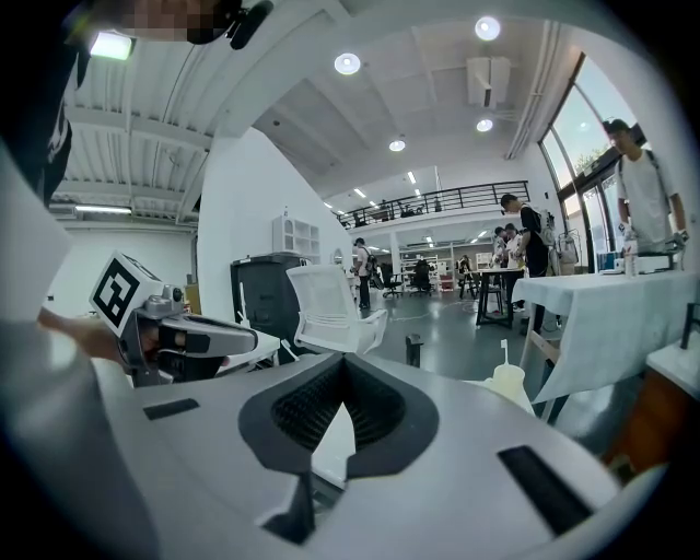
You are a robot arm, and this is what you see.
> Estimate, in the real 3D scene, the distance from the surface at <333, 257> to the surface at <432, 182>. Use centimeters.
485.9 cm
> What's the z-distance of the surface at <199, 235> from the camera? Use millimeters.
1143 mm
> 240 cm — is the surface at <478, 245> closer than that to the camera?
No
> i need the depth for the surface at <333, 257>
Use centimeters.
404.4 cm
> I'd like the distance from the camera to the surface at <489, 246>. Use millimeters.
4937 mm
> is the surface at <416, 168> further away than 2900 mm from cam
Yes
